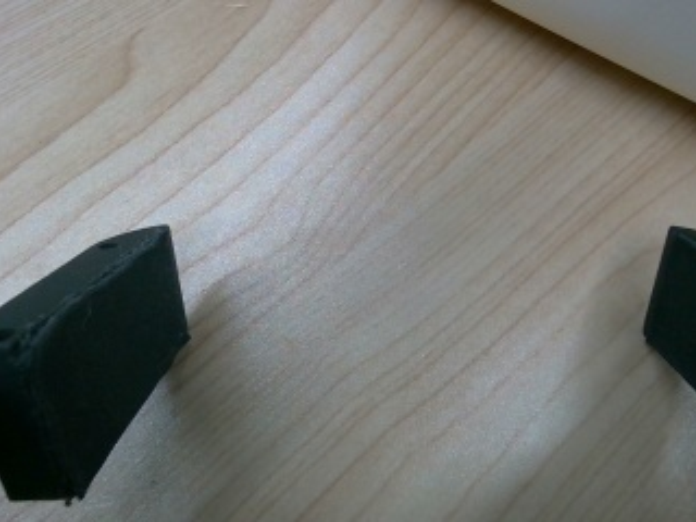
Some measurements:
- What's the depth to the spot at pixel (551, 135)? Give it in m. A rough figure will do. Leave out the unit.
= 0.11
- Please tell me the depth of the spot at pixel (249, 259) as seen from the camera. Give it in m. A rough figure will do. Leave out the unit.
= 0.10
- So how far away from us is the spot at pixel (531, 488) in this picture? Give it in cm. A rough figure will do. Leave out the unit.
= 8
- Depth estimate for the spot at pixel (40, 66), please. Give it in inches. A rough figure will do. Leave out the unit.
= 5
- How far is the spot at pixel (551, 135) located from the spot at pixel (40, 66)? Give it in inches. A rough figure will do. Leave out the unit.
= 5
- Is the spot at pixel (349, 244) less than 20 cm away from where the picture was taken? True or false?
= true
